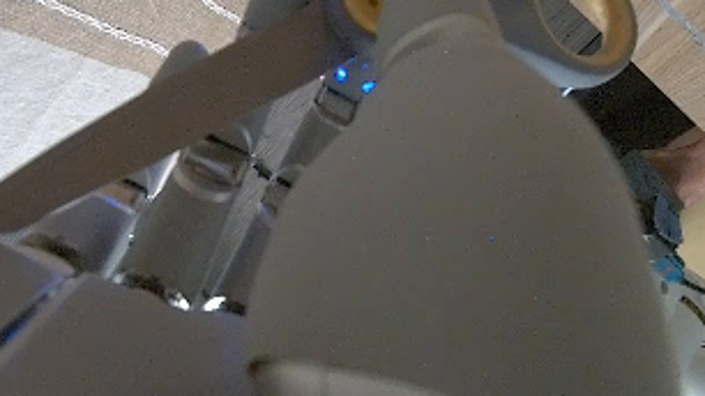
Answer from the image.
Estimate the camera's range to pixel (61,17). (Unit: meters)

0.637

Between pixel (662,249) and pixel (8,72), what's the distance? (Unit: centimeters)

73.6

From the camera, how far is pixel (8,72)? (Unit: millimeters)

639

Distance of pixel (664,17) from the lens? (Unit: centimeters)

59.8

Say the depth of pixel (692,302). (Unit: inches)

14.2

